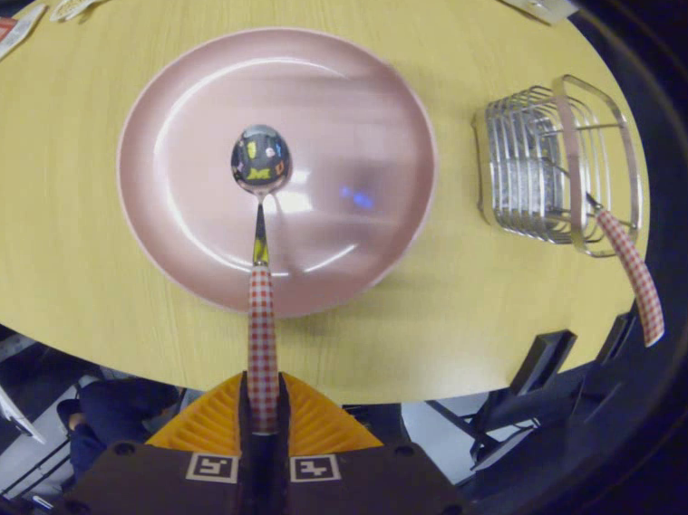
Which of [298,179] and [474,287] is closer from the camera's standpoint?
[298,179]

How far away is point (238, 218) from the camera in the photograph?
0.177 metres

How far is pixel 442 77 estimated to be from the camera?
17.0 cm

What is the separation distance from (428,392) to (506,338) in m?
0.089

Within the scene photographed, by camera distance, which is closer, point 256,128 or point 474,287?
point 256,128

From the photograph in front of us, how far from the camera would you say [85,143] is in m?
0.149

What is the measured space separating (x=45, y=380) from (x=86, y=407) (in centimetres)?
63.6

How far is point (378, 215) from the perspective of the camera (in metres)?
0.183

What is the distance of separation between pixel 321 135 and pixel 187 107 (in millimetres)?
94

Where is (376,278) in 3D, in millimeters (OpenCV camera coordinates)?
(20, 14, 177)

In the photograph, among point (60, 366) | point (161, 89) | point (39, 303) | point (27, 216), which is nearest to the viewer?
point (161, 89)

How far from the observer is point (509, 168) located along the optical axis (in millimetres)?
164

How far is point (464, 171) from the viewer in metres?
0.189

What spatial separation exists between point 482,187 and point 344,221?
11.0 centimetres

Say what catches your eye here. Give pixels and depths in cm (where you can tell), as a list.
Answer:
- pink plate (194, 220): 17.1 cm
- yellow wooden bench (49, 220): 15.8 cm
- spoon (261, 194): 17.2 cm
- wire cutlery holder (529, 166)
- fork (629, 270)

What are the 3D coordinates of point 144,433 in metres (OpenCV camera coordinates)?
(-0.595, 0.685, 0.611)

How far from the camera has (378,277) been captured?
0.581 ft

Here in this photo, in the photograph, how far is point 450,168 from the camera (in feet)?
0.615
